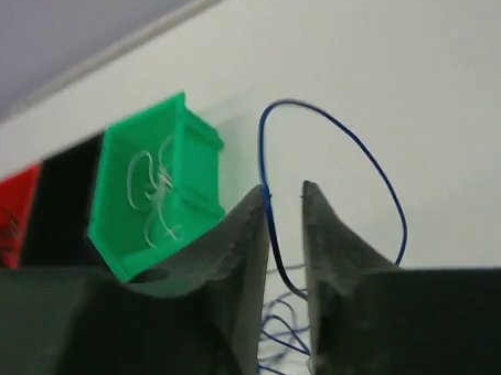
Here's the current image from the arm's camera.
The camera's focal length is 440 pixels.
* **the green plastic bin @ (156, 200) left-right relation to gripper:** Left.
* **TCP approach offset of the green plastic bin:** 20.0 centimetres.
